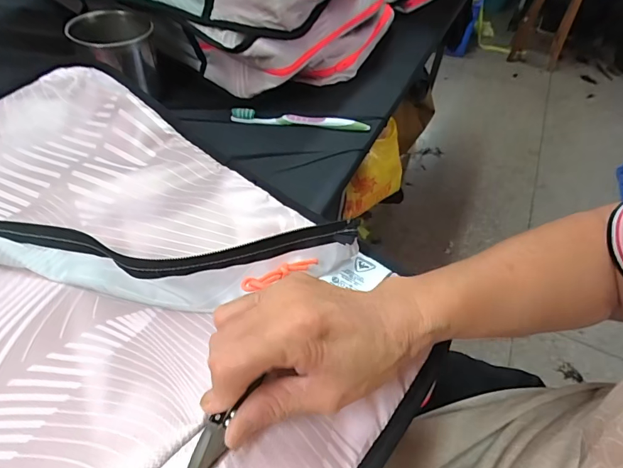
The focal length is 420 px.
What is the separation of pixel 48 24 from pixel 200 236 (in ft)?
1.889

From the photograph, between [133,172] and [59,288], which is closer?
[59,288]

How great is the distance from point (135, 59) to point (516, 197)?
62.48 inches

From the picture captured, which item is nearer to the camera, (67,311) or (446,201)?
(67,311)

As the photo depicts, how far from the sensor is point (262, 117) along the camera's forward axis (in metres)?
0.561

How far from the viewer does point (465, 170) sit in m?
1.752

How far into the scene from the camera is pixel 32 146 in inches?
16.33

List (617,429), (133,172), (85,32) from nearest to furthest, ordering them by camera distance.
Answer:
1. (617,429)
2. (133,172)
3. (85,32)

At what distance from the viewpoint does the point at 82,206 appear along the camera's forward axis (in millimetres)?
382

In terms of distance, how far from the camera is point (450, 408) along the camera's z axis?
15.20 inches

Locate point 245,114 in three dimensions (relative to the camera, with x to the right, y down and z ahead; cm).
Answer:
(-8.7, -16.0, 55.5)

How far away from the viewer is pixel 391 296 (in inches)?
10.10

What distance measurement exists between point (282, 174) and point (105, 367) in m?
0.316

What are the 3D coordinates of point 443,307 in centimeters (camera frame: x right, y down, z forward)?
(8.2, 4.5, 25.7)

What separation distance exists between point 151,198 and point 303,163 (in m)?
0.193

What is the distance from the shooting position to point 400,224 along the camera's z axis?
4.947 ft

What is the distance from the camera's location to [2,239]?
31.5 centimetres

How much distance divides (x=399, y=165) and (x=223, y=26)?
20.71 inches

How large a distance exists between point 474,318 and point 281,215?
193 mm

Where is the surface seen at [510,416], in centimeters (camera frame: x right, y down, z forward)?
(17.0, 15.5, 35.4)

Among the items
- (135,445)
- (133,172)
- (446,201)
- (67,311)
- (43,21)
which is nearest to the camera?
(135,445)

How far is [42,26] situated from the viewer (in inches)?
26.83

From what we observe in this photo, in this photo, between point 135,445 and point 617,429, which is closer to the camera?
point 617,429
